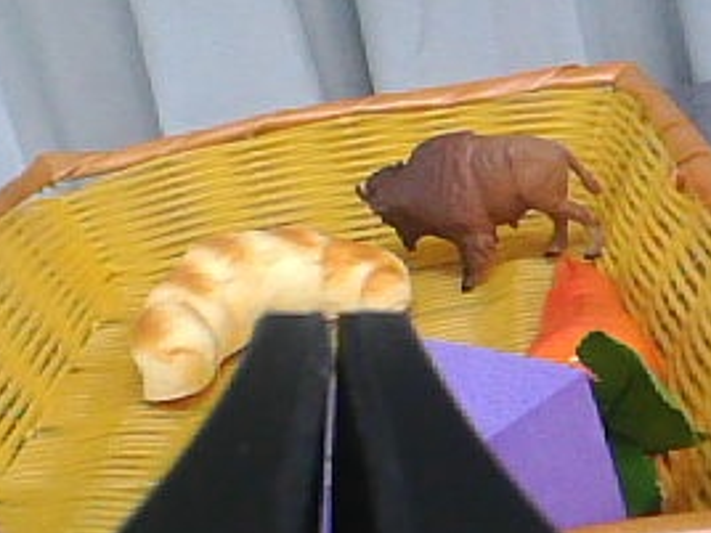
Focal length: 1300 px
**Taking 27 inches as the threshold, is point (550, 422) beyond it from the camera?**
no

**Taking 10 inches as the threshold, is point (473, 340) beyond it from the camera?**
yes

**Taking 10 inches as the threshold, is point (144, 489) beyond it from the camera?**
yes

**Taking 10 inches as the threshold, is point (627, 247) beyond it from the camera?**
yes

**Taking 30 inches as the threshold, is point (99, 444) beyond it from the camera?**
no

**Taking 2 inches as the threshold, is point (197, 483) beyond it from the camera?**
yes

